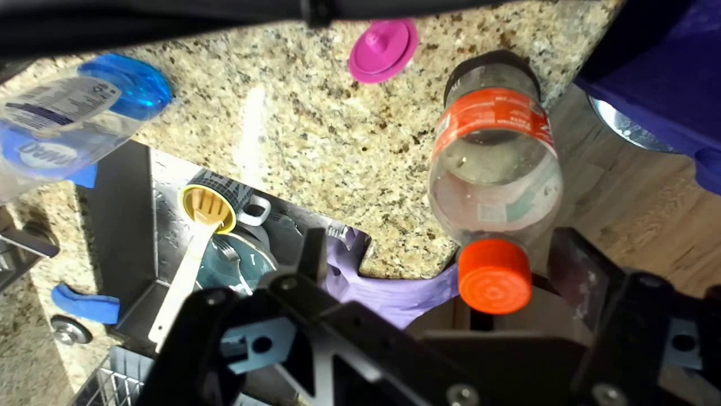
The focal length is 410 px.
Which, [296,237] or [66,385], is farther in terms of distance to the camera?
[66,385]

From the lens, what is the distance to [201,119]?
0.446 metres

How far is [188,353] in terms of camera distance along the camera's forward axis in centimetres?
8.8

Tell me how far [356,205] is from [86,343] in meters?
0.762

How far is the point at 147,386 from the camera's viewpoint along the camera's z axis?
7.9cm

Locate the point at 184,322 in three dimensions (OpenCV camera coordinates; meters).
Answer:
(-0.042, 0.028, 0.097)

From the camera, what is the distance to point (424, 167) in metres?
0.413

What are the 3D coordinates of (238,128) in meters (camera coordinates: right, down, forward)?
(-0.133, -0.081, 0.441)

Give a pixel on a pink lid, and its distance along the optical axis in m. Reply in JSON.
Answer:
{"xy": [378, 51], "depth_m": 0.274}

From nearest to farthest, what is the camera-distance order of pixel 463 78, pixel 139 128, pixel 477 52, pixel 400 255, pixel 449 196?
pixel 449 196
pixel 463 78
pixel 477 52
pixel 139 128
pixel 400 255

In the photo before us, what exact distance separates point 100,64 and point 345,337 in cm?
42.8

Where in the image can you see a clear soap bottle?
[68,124]

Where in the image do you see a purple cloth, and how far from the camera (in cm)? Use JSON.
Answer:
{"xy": [394, 294], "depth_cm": 53.1}

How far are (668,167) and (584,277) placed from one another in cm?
151.6

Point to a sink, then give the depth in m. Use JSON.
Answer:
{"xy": [152, 209], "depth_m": 0.806}

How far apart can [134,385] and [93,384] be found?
9.1 centimetres

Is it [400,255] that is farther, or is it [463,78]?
[400,255]

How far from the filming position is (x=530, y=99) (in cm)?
25.6

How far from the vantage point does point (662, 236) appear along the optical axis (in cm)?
148.0

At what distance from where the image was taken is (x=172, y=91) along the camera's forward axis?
0.432 m

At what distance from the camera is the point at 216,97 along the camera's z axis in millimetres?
424
